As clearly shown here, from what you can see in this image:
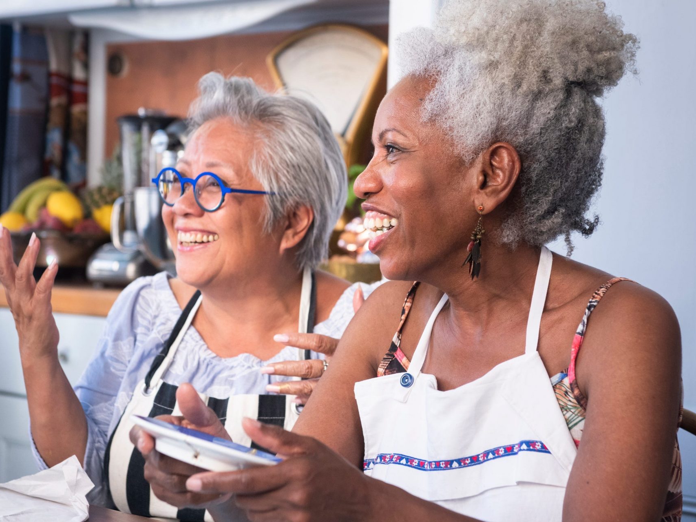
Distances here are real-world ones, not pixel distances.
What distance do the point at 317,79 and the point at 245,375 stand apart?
1256mm

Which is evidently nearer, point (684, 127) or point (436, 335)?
point (436, 335)

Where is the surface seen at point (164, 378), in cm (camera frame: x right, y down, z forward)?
(-33, 21, 155)

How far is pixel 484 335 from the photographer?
1.15 metres

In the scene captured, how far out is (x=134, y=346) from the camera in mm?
1654

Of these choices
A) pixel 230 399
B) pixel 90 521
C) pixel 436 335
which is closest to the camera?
pixel 90 521

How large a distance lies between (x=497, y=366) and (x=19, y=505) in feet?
1.97

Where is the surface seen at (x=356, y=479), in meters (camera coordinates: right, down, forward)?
(0.01, 0.21, 0.83)

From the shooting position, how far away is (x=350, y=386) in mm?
1217

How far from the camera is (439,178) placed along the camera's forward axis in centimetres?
109

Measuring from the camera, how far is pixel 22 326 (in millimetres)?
1371

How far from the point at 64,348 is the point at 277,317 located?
1015mm

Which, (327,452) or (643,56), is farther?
(643,56)

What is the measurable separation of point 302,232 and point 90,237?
1.22 meters

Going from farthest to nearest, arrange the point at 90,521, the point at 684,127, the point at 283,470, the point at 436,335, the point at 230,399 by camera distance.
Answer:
1. the point at 684,127
2. the point at 230,399
3. the point at 436,335
4. the point at 90,521
5. the point at 283,470

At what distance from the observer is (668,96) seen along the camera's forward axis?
5.79 ft

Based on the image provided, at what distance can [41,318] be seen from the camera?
1.36 metres

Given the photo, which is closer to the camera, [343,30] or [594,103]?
[594,103]

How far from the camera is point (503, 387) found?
1075mm

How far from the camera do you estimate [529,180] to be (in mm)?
1104

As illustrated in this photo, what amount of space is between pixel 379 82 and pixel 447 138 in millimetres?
1368

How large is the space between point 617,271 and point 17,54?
212 centimetres

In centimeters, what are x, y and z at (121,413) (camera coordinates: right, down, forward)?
(-41, 28, 153)
